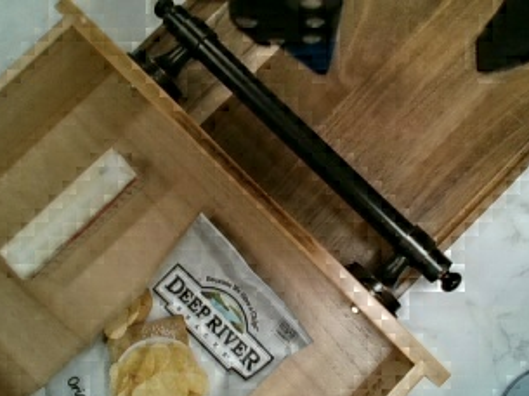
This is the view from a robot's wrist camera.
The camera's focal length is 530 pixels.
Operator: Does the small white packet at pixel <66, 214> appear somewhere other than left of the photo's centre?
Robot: No
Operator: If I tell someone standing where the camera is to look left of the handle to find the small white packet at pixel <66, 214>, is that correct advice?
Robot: Yes
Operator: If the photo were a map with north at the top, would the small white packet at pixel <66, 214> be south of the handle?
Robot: Yes
